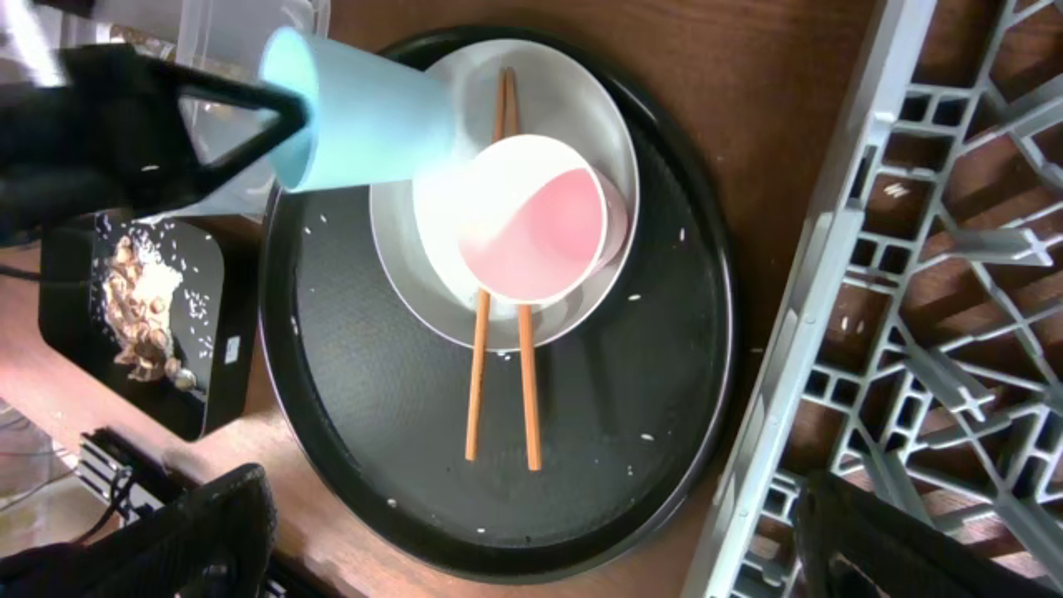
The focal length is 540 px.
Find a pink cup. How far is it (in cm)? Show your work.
Location: (525, 175)
Opposite edges: (481, 152), (582, 280)
Size in pixels = sqrt((582 - 481)^2 + (280 - 152)^2) = 163 px
Real size ≈ 7.6 cm
Distance = focal length * real size / size in pixels = 540 * 7.6 / 163 = 25.2 cm
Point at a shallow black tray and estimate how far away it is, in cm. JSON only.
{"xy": [507, 524], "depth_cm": 37.2}
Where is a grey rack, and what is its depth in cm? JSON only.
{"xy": [939, 381], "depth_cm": 22.1}
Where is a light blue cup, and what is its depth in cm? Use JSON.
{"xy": [374, 138], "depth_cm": 28.3}
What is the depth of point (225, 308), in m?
0.43
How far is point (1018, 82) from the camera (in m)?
0.23
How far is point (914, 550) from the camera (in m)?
0.07
